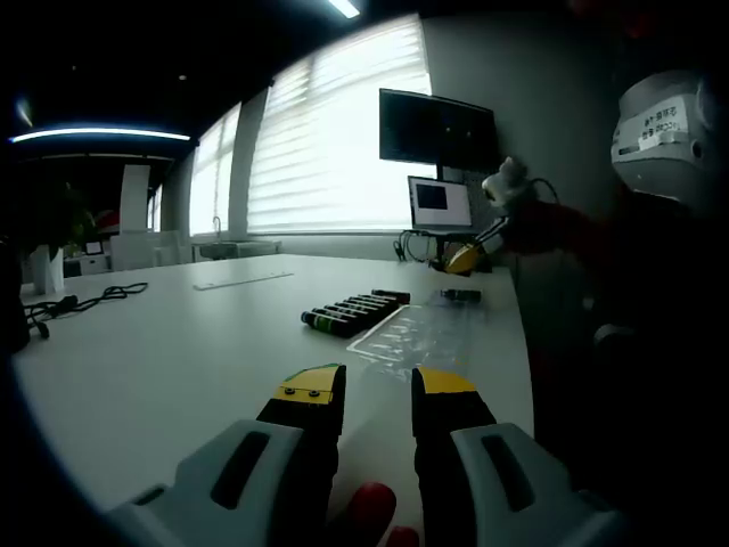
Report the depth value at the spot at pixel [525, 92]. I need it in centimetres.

Its depth is about 104.2 cm.

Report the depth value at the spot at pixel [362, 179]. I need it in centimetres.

Its depth is about 175.9 cm.

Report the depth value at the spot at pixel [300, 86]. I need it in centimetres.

Its depth is about 203.9 cm.

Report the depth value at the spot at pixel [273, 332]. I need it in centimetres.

Its depth is about 31.7 cm.

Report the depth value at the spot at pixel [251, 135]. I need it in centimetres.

Its depth is about 249.3 cm.

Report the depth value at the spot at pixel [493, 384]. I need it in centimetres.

Its depth is about 16.9 cm.

